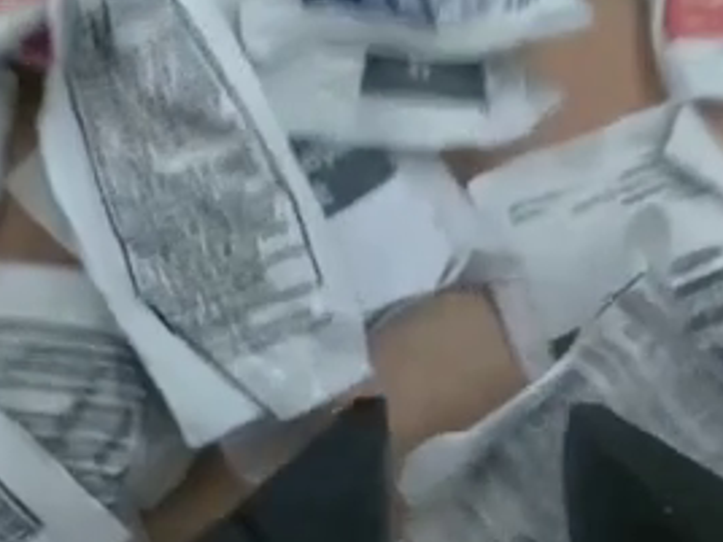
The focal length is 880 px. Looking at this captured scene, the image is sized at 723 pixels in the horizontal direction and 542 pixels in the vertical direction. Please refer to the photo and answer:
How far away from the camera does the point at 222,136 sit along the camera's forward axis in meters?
0.116

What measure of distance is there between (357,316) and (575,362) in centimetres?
3.3

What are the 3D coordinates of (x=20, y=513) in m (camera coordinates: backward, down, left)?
(-0.097, 0.027, 0.038)

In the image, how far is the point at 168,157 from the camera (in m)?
0.113

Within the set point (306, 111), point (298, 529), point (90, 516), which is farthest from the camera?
point (306, 111)

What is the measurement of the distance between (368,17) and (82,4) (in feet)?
0.124

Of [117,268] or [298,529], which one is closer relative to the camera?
[298,529]

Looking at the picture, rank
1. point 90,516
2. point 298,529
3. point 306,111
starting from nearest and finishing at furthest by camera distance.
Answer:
1. point 298,529
2. point 90,516
3. point 306,111

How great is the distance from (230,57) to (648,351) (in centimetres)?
7.3

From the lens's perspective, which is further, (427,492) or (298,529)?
(427,492)

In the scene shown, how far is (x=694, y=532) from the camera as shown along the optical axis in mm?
70

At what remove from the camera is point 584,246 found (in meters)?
0.129

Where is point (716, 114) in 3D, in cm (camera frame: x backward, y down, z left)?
(-14.1, -2.5, -5.8)

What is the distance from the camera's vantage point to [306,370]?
0.369 feet

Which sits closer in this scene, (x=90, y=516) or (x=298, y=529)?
(x=298, y=529)

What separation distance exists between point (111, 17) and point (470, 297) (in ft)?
0.203

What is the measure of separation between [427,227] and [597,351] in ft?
0.101

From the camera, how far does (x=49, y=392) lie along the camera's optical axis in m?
0.104

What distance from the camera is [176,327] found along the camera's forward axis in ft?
0.353

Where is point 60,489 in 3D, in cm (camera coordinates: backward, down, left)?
(-9.8, 2.5, 3.4)

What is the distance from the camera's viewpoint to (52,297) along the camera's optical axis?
107 mm

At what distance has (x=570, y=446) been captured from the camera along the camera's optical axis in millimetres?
105
